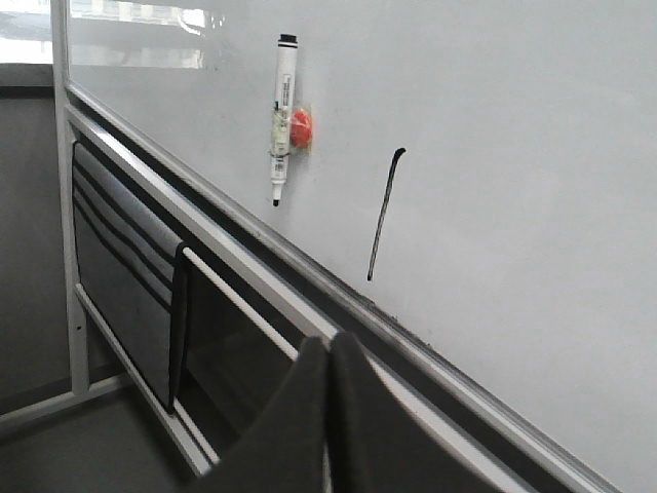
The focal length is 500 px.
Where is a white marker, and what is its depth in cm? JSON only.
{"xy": [283, 97], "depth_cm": 39.6}
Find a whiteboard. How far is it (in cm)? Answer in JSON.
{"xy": [516, 262], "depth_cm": 29.2}
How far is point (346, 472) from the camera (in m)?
0.071
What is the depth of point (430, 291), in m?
0.345
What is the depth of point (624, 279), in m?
0.251
